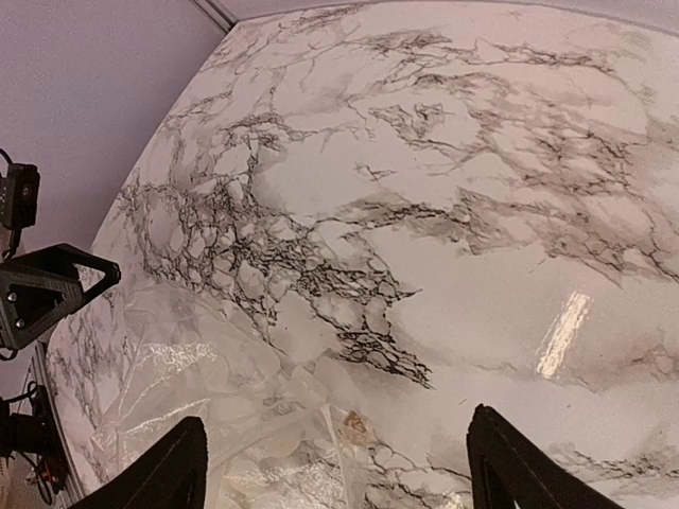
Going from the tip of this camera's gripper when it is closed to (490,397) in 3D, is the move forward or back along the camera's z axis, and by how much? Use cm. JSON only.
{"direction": "forward", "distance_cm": 7.7}

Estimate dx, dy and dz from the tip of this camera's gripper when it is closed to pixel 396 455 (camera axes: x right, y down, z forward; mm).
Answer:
(36, 64, 90)

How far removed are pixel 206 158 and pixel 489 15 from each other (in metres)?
0.337

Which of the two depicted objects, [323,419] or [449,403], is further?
[323,419]

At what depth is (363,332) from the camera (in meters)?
0.224

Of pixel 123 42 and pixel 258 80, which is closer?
pixel 258 80

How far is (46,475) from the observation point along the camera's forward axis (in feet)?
1.171

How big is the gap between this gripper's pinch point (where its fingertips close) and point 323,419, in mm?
133

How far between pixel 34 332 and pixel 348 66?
36.3 cm

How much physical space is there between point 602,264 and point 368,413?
0.521ft

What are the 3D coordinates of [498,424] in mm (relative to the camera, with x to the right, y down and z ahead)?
(44, 45, 82)

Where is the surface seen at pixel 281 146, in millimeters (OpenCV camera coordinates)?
(-46, -99, 333)

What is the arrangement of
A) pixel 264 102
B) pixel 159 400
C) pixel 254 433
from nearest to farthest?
pixel 254 433 → pixel 159 400 → pixel 264 102

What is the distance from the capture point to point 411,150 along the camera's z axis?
25.6 cm

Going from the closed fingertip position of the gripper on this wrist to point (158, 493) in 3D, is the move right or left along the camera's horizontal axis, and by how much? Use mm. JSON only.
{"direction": "left", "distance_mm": 40}

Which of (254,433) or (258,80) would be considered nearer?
(254,433)

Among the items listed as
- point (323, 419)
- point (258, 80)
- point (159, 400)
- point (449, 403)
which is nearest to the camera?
point (449, 403)

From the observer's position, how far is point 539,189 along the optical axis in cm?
19.6

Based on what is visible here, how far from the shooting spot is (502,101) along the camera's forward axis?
0.753 ft

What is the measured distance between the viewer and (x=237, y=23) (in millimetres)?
588

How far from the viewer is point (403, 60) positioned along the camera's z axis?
294 millimetres

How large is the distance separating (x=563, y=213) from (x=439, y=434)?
144 mm

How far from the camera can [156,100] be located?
1.902 ft

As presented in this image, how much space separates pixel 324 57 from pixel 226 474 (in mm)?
404

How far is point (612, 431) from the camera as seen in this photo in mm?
130

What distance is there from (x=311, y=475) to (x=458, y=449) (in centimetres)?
9.6

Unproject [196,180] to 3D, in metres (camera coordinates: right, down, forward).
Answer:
(-0.153, -0.081, 0.394)
